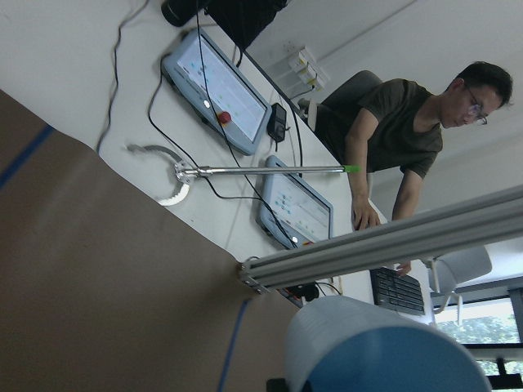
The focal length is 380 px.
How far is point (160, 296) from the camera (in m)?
0.52
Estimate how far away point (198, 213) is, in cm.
76.4
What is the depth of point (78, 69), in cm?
65.8
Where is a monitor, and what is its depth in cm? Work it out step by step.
Position in the image: (242, 109)
Endpoints: (178, 46), (259, 139)
Size in the image = √((259 - 178)² + (139 - 46)²) = 123 px
Actual size ≈ 28.4 cm
Distance = focal length × actual size / size in the image = 380 × 28.4 / 123 = 87.7 cm
